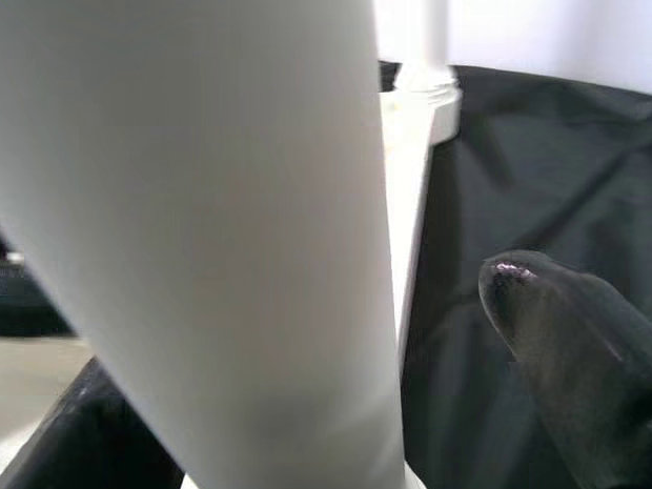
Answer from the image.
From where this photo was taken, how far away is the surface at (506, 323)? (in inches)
Its depth is about 3.6 in.
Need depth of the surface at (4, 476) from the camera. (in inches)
It's about 2.2 in away.
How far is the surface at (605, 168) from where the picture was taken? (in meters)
Around 0.359 m.
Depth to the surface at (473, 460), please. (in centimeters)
The surface at (473, 460) sits about 18.3 cm away.
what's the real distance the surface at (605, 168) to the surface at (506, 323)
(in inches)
13.6 in or so.
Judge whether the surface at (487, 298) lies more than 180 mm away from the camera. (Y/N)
N
